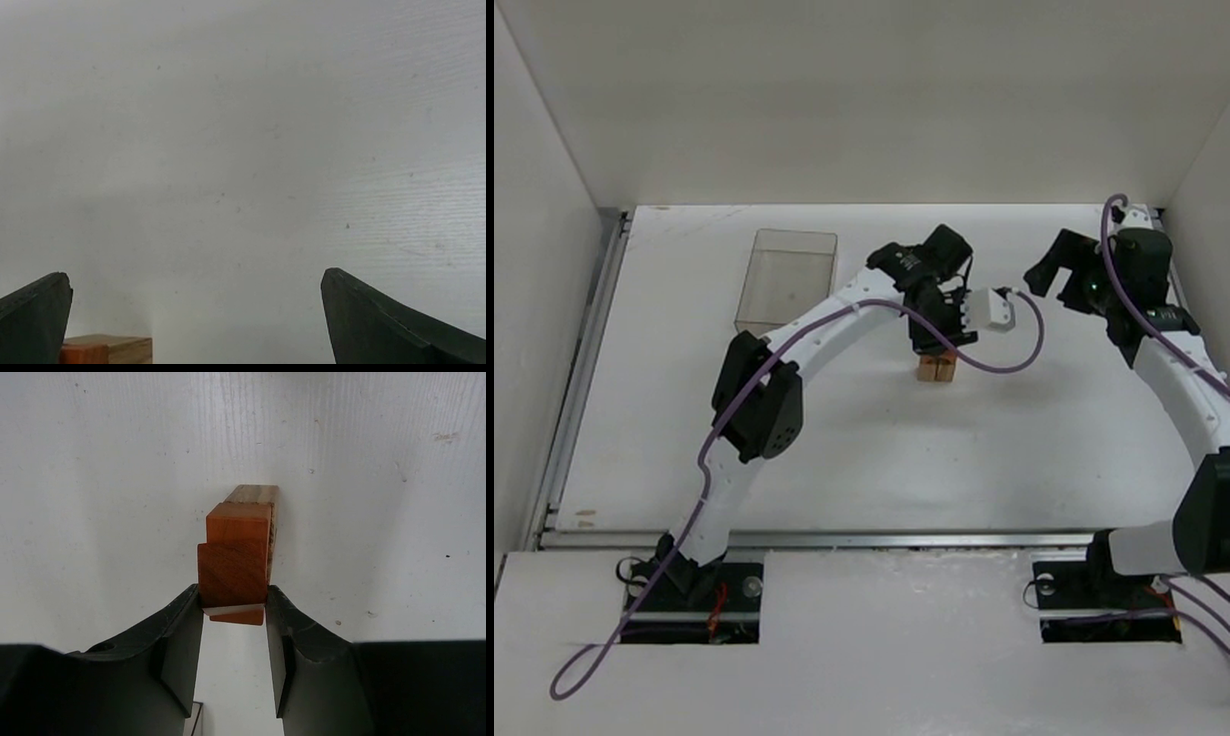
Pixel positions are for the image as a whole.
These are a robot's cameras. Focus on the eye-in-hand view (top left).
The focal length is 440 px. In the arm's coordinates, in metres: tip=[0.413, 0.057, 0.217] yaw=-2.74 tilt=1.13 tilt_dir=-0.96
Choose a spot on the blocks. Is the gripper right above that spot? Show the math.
Blocks: pixel (103, 362)
Where the gripper would land: (312, 297)
Error right in the image ≈ -0.137 m
Error up in the image ≈ -0.043 m
Image right, in the arm's axes = (cos(yaw), sin(yaw)) = (cos(-2.74), sin(-2.74)) = (-0.920, -0.391)
Image up, in the arm's axes = (-sin(yaw), cos(yaw)) = (0.391, -0.920)
Move = error right × image right + error up × image up = -0.137 × (-0.920, -0.391) + (-0.043) × (0.391, -0.920) = (0.109, 0.093) m
New position = tip + move = (0.413, 0.057) + (0.109, 0.093) = (0.522, 0.150) m
Distance to move = √(0.109² + 0.093²) = 0.143 m
Lined up (within 0.02 m)? 0.143 ≥ 0.02, so no
